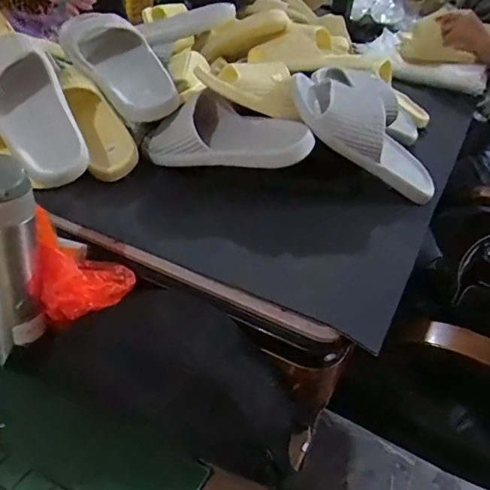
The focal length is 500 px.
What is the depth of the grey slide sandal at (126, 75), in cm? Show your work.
Endpoints: (77, 15), (168, 115)
Actual size ≈ 21.0 cm
Size in the image = sqrt((168 - 77)^2 + (115 - 15)^2) = 135 px
Depth = focal length * actual size / size in the image = 500 * 21.0 / 135 = 77.8 cm
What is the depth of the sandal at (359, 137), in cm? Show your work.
Endpoints: (291, 90), (433, 182)
Actual size ≈ 24.0 cm
Size in the image = sqrt((433 - 291)^2 + (182 - 90)^2) = 169 px
Depth = focal length * actual size / size in the image = 500 * 24.0 / 169 = 71.0 cm
